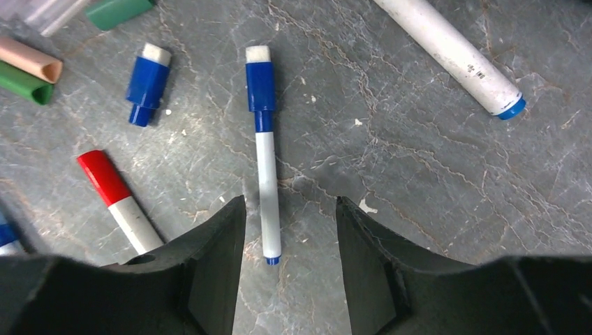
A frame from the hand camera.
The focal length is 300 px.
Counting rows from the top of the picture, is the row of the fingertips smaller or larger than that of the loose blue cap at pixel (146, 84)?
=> The row number is larger for the fingertips.
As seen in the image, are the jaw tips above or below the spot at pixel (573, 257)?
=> The jaw tips appear above the spot at pixel (573, 257) in the image.
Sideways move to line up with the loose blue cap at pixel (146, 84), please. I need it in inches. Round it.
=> Left by 3 inches.
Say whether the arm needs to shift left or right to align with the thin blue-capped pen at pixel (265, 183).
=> Left.
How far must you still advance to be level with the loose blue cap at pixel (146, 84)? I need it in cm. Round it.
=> 4 centimetres.
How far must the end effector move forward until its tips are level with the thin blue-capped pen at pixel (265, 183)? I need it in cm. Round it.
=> 1 centimetre.
